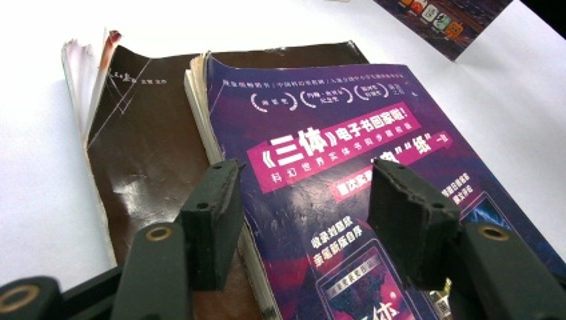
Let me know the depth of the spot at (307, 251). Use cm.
Around 12.9 cm.
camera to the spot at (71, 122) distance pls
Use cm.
Looks like 14.1 cm.
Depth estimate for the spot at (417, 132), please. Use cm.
20.0 cm, roughly.
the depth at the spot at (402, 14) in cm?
The spot at (402, 14) sits about 31.7 cm away.
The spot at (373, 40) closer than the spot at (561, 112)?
yes
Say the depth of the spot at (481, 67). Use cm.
Maybe 32.0 cm.
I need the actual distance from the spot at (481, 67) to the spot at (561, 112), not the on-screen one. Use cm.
approx 10.3 cm
